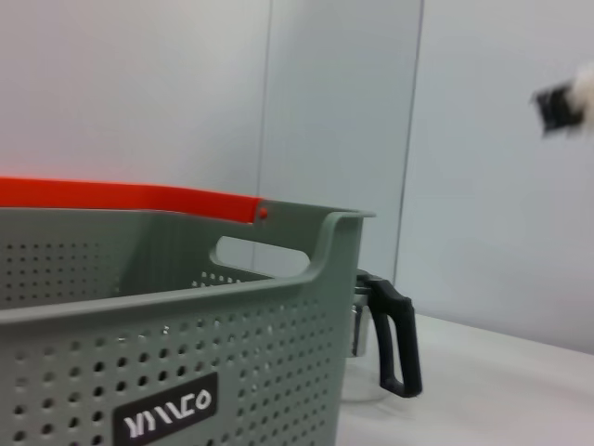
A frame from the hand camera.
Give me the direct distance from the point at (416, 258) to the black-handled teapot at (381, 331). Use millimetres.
443 millimetres
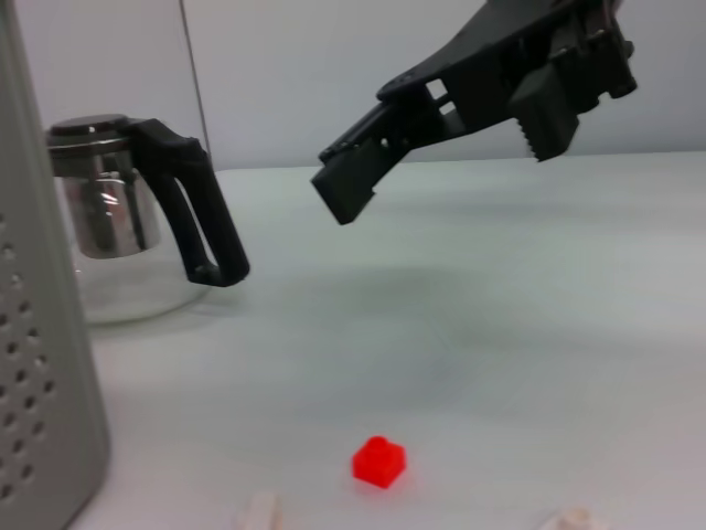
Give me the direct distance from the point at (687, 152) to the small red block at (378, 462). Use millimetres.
576 millimetres
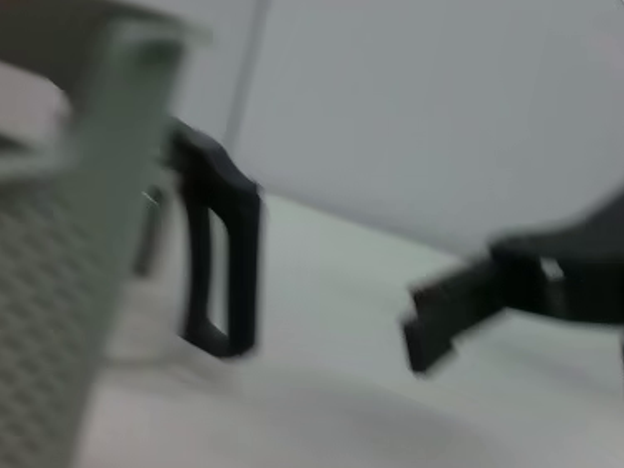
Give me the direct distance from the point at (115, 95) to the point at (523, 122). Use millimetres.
623 millimetres
